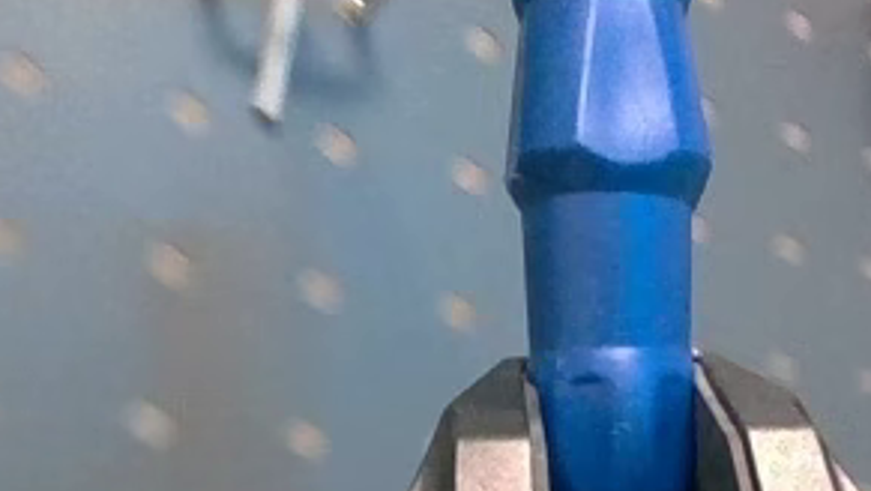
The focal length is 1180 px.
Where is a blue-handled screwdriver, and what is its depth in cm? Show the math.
Position in the image: (609, 244)
Endpoints: (528, 327), (689, 327)
Size in pixels = 689 - 528 = 161 px
Real size ~ 1.6 cm
Depth = focal length * real size / size in pixels = 1180 * 1.6 / 161 = 11.7 cm
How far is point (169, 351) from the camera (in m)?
0.171
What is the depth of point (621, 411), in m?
0.114
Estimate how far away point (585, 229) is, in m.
0.116
